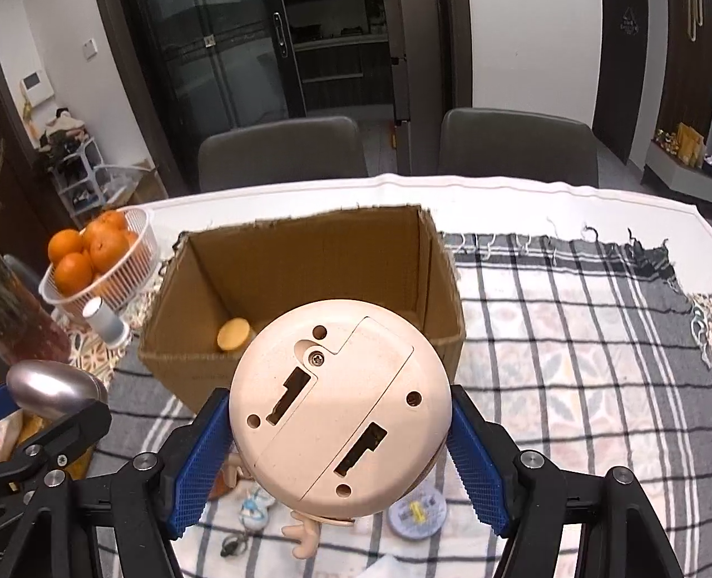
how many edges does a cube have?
a cube has 12 edges.
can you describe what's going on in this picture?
a gripper with blue pads is holding a round, pale pink plastic object above a dining table. there's an open cardboard box behind it, a basket of oranges off to the left and some small items on the cloth below. two dark chairs sit at the far side of the table, with glass doors behind them.
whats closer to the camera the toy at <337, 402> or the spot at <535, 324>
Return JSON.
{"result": "toy at <337, 402>"}
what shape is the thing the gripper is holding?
round, like a disc
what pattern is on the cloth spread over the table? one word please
plaid
